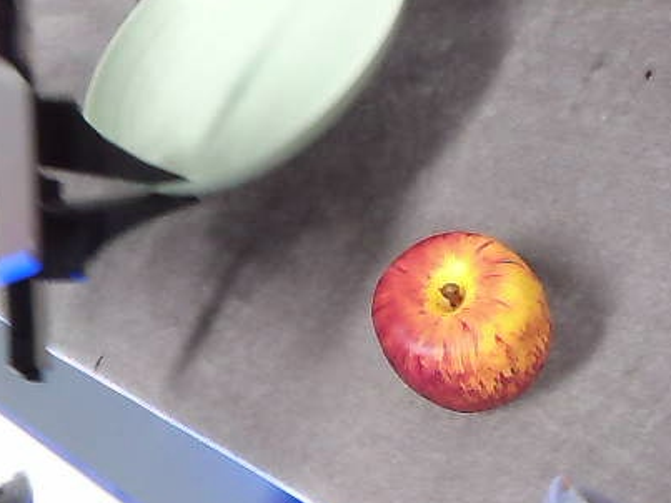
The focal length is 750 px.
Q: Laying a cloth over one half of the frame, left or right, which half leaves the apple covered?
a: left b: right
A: b
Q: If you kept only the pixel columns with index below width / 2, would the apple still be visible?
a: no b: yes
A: a
